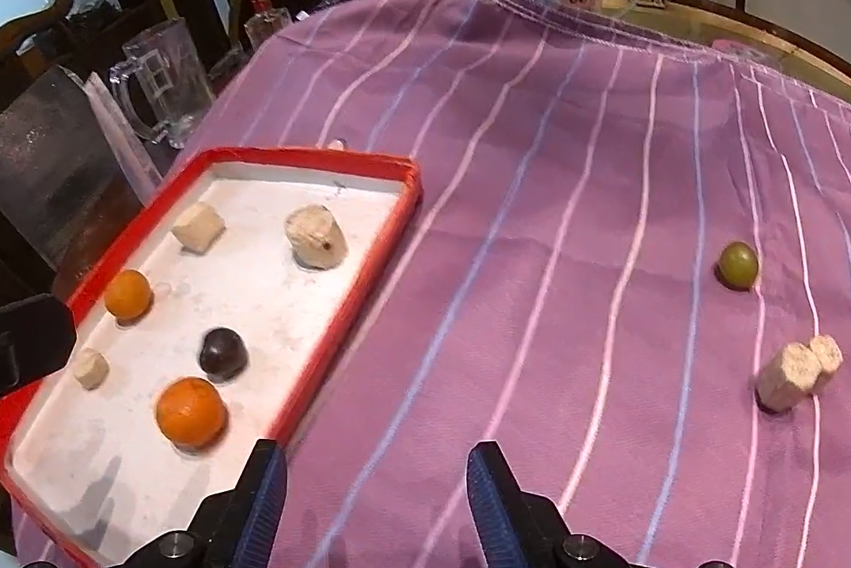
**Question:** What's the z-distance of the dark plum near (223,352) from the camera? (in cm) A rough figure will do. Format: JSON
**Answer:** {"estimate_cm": 25}

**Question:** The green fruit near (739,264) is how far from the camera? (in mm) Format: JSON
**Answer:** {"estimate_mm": 217}

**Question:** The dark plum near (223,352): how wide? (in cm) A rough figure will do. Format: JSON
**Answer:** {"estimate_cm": 3}

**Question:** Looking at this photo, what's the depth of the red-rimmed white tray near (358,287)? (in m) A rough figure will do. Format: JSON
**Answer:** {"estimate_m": 0.25}

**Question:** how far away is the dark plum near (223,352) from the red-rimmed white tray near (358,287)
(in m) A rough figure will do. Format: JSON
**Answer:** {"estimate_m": 0.08}

